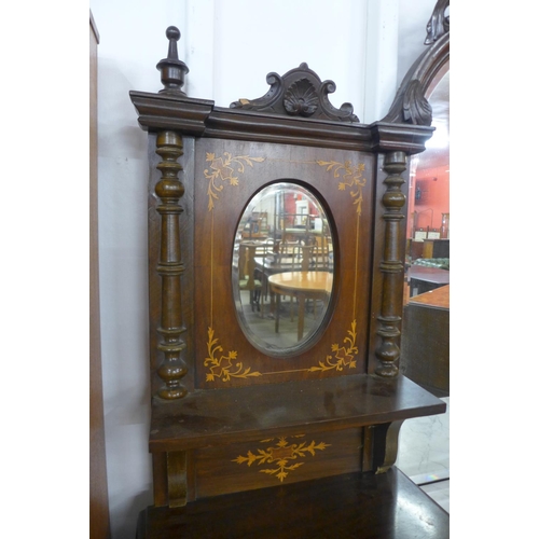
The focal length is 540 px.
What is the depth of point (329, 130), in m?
0.933
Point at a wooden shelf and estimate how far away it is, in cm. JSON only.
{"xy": [286, 410], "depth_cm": 87.4}
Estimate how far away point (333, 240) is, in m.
0.979
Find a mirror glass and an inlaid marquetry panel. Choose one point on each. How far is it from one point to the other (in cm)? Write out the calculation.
Mirror glass: at (281, 268), depth ≈ 94.6 cm
Inlaid marquetry panel: at (216, 258), depth ≈ 90.9 cm
Offset in the image plane ≈ 11.4 cm
Depth offset = 94.6 - 90.9 = 3.7 cm
Total distance = √(offset in the image plane² + depth offset²) = √(11.4² + 3.7²) = 12.0 cm
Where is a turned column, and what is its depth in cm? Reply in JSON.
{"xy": [170, 265], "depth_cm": 85.7}
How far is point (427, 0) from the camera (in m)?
1.101
